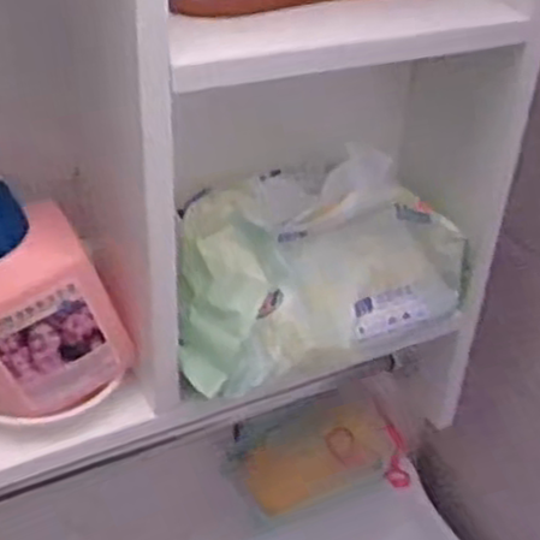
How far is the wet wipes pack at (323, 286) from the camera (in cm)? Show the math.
Edge pixels: (177, 327), (462, 233)
Actual size ≈ 19.7 cm
Size in pixels = √((462 − 177)² + (327 − 233)²) = 300 px
Focal length ≈ 860 px
Distance from the camera = focal length × actual size / size in pixels = 860 × 19.7 / 300 = 56.5 cm
